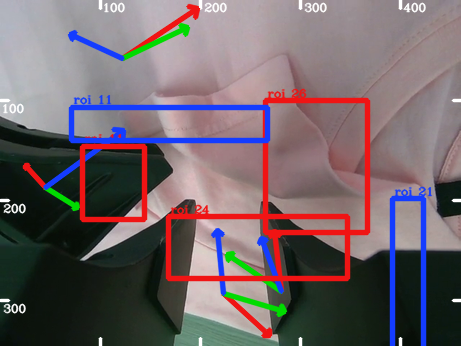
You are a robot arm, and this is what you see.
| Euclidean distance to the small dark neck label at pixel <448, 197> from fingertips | 10.1cm |
